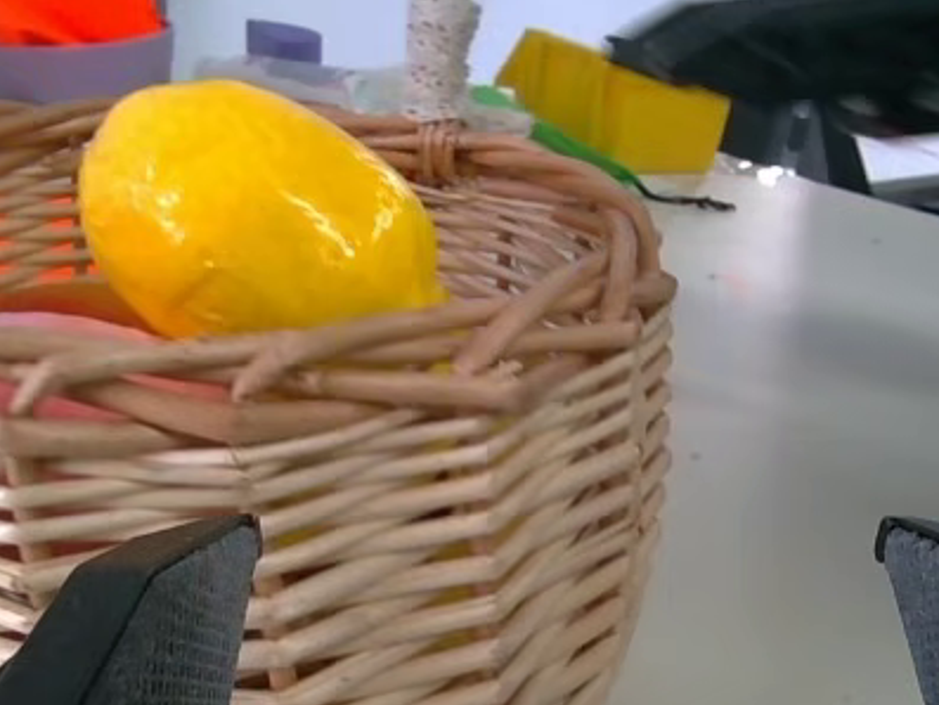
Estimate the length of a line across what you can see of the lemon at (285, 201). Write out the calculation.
True size ~ 6.2 cm
Endpoints: (82, 219), (412, 190)
Size in pixels = sqrt((412 - 82)**2 + (219 - 190)**2) = 331 px
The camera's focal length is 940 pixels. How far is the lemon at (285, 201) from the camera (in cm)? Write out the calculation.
Depth = focal length * true size / size in pixels = 940 * 6.2 / 331 = 17.6 cm
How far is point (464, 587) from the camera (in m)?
0.153
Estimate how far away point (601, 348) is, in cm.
15.5
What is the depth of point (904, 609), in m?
0.099
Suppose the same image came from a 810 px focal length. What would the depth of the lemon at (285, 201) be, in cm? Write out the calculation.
Depth = focal length * true size / size in pixels = 810 * 6.2 / 331 = 15.2 cm
